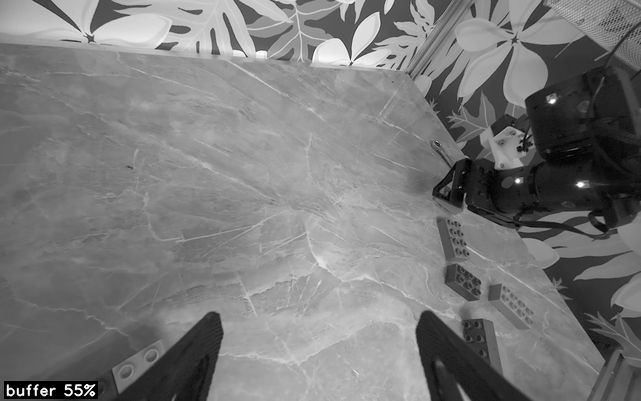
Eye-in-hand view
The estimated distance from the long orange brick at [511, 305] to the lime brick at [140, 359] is 19.1 inches.
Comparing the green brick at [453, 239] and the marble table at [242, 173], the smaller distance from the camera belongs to the marble table.
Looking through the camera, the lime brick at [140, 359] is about 6.8 inches away.
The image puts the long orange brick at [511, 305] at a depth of 14.1 inches.
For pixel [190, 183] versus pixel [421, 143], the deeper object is pixel [421, 143].
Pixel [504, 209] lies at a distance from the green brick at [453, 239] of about 4.1 inches.
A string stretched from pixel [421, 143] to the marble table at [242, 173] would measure 15.7 inches.
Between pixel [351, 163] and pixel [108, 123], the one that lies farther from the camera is pixel [351, 163].
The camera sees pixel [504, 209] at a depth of 11.5 inches.
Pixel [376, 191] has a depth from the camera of 15.5 inches.
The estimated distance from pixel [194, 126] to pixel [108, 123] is 3.7 inches.
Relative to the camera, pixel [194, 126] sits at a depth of 12.8 inches.
